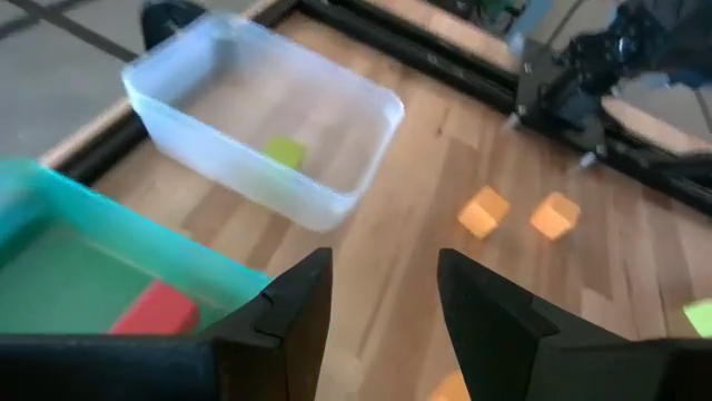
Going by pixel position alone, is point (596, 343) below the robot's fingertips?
yes

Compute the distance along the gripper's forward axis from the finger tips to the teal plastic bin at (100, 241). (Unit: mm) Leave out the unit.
119

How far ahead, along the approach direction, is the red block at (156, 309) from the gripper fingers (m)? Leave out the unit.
0.073

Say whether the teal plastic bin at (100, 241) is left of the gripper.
yes

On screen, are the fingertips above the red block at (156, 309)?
yes

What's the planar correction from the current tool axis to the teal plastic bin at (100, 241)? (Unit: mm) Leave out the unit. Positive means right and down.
-183, 50

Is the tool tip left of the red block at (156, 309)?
no

